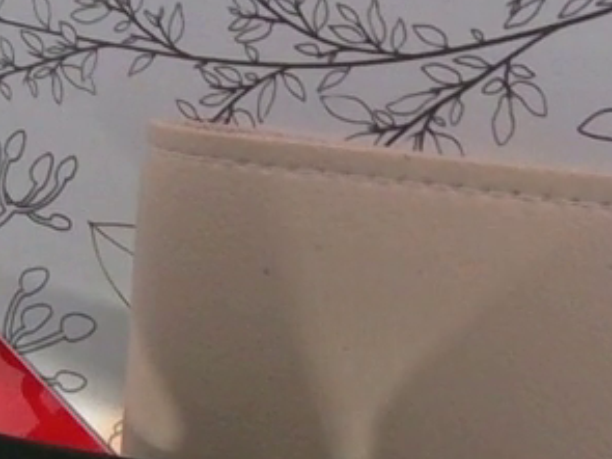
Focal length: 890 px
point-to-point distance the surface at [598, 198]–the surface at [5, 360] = 4 in.
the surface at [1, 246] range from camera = 5 in.
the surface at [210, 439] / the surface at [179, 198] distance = 1 in.
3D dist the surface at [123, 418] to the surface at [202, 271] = 1 in.
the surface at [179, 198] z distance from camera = 4 in.
